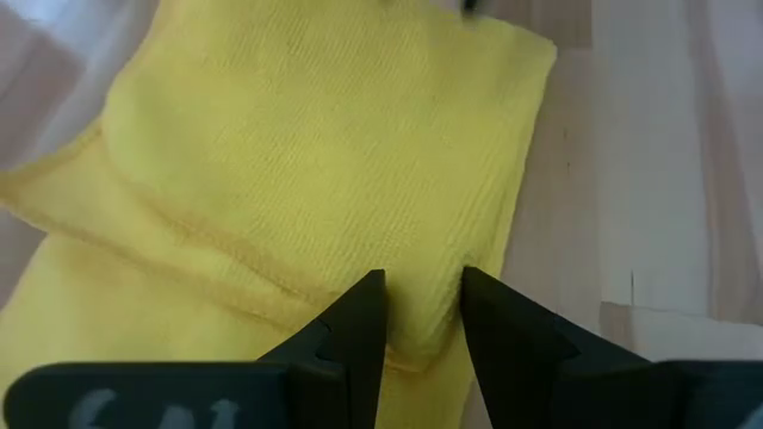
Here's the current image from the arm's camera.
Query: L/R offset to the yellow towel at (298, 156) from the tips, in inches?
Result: left: 1.6
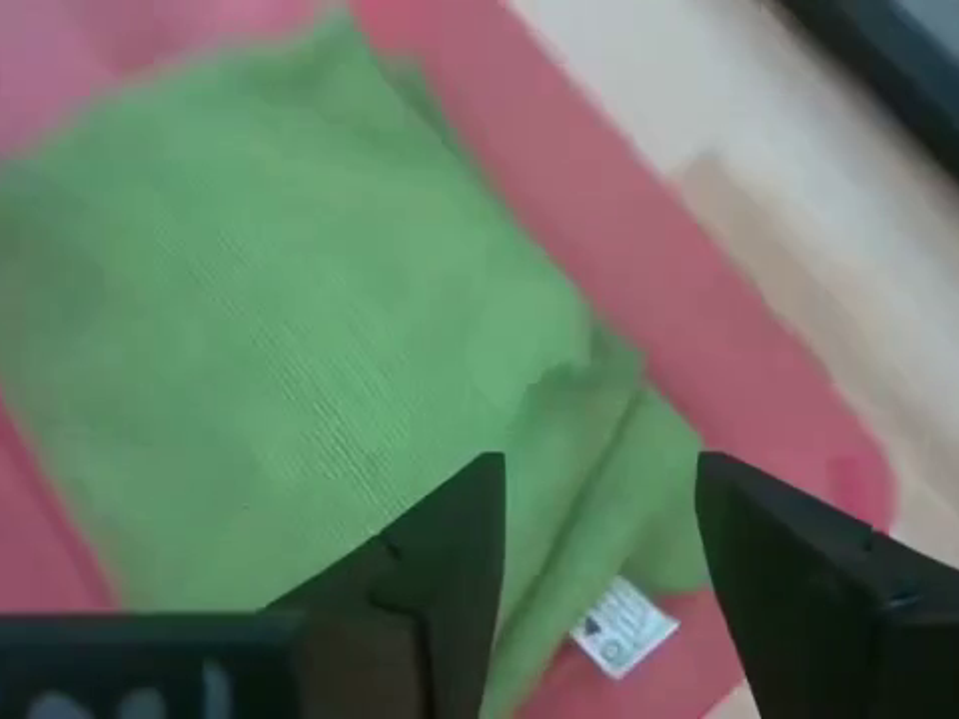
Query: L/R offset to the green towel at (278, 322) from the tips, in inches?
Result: left: 3.4
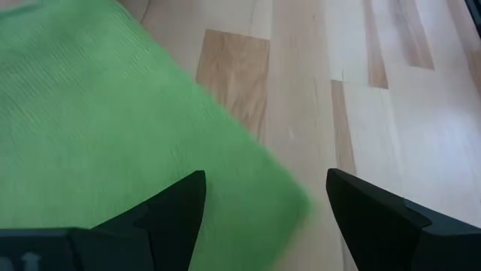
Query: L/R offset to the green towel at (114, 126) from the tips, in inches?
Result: left: 2.9
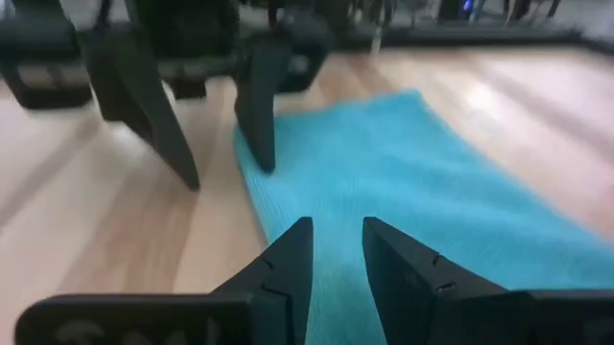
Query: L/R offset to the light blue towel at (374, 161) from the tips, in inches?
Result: right: 1.2
